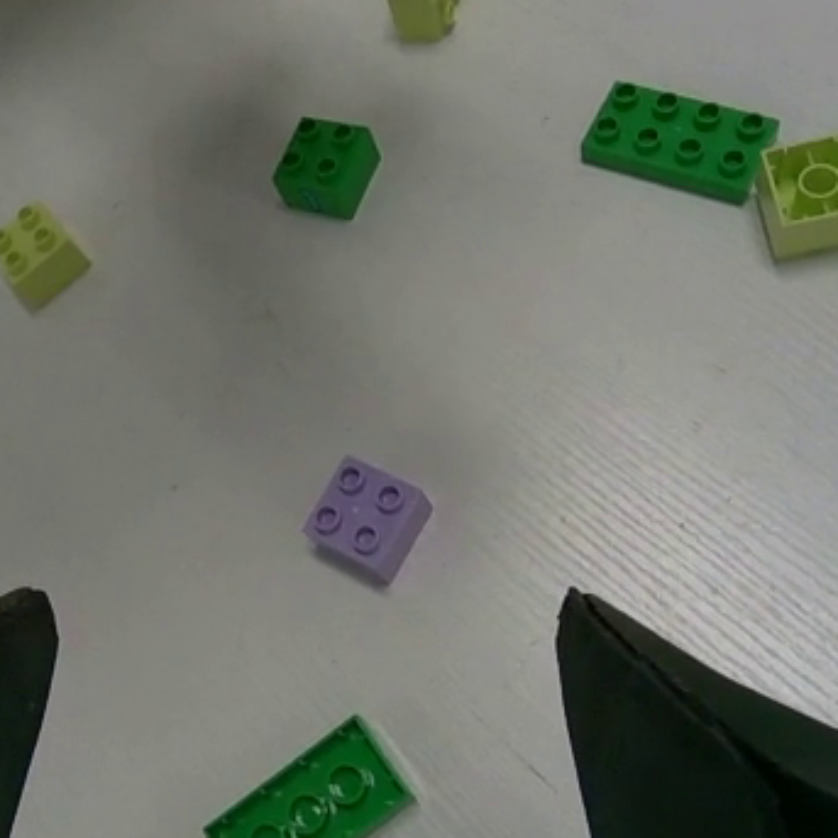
Prompt: how wide would u say the dark green lego located at (331, 162) is
Answer in a sentence.
Response: The span of the dark green lego located at (331, 162) from edge to edge is 3.5 cm.

Prompt: Which of the dark green lego located at (331, 162) and the long green lego located at (340, 787) is at the front, depth-wise? Answer in a sentence.
Response: Out of the dark green lego located at (331, 162) and the long green lego located at (340, 787), closest to the camera is the long green lego.

